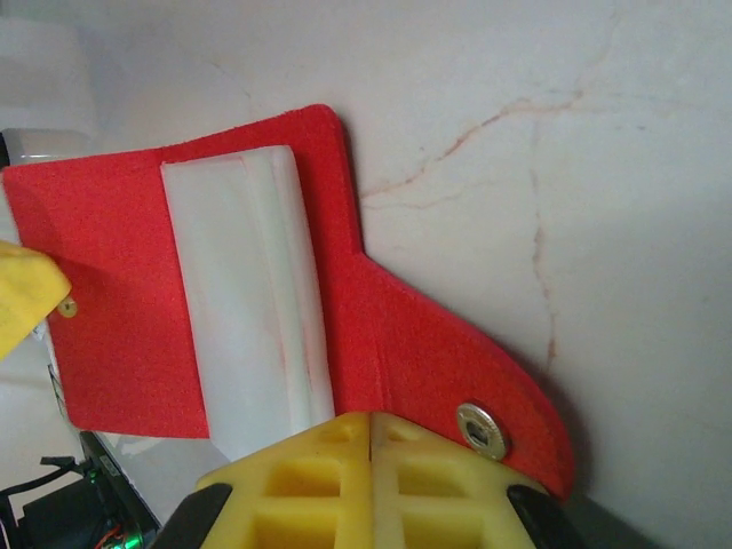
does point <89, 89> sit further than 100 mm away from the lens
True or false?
true
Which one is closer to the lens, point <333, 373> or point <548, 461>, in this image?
point <548, 461>
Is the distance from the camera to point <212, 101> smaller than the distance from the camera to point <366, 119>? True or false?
false
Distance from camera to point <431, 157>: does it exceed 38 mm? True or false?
true
